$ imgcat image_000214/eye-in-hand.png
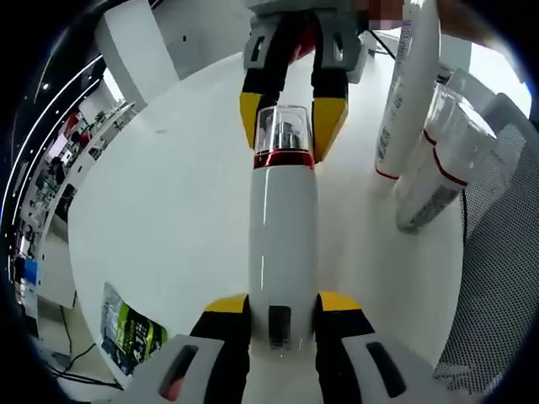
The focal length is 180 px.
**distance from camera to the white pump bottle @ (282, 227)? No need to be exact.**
92 mm

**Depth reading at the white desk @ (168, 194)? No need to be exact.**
213 mm

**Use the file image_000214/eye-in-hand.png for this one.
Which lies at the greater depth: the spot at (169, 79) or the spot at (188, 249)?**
the spot at (169, 79)

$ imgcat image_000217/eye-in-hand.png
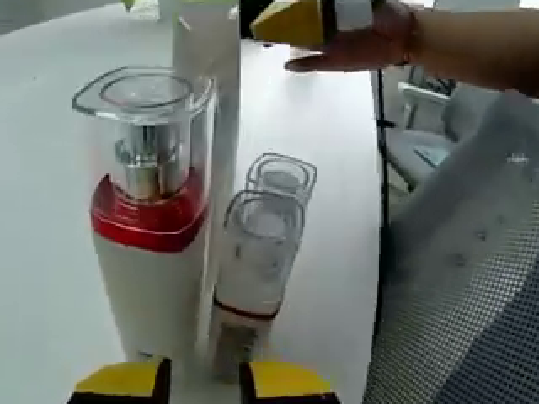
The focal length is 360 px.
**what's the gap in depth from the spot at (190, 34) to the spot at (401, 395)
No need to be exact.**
77 mm

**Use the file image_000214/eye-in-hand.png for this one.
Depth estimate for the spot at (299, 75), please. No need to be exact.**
365 mm

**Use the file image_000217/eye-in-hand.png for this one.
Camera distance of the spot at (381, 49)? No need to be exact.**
261 mm

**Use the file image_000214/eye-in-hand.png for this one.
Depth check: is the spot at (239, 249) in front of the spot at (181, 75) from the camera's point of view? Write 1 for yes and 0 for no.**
1

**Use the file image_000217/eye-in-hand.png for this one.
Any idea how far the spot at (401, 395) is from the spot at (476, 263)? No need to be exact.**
94 mm

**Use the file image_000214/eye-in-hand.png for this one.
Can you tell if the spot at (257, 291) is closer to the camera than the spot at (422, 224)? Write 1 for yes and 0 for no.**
1

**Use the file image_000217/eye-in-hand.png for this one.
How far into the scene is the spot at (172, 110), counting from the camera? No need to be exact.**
95 mm

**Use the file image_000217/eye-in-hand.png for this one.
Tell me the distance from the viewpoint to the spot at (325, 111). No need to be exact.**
531 mm

